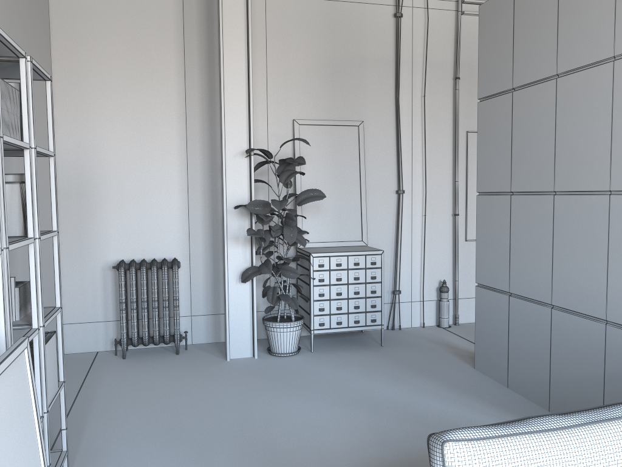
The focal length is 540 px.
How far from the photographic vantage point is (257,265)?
599 cm

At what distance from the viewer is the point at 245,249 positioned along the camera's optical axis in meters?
5.30

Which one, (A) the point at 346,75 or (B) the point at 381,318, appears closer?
(B) the point at 381,318

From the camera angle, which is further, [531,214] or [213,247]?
[213,247]

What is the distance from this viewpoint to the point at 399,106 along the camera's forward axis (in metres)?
6.28

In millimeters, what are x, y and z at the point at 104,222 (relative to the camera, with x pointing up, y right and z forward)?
(116, -2136, 5564)

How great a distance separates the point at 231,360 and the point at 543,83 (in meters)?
3.66

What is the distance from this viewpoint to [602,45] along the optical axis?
133 inches

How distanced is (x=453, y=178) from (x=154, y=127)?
3.50 metres

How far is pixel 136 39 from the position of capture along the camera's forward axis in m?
5.52

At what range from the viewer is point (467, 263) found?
664 cm

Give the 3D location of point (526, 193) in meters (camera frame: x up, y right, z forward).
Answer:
(0.31, 1.67, 4.18)

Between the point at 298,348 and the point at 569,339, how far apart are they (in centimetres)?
269

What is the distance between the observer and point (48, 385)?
2699 millimetres

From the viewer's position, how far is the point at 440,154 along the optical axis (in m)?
6.45

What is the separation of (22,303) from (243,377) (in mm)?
2407

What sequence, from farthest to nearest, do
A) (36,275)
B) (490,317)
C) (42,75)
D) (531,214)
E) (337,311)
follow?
(337,311) > (490,317) > (531,214) > (42,75) > (36,275)

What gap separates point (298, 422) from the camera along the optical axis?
3.82 metres

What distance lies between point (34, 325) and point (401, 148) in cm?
470

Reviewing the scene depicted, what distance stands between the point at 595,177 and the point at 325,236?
10.1 ft

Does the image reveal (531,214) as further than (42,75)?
Yes

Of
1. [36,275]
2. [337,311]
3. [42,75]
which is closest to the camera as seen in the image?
[36,275]

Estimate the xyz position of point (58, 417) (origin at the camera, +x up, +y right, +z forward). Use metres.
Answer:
(-1.35, -1.86, 3.96)
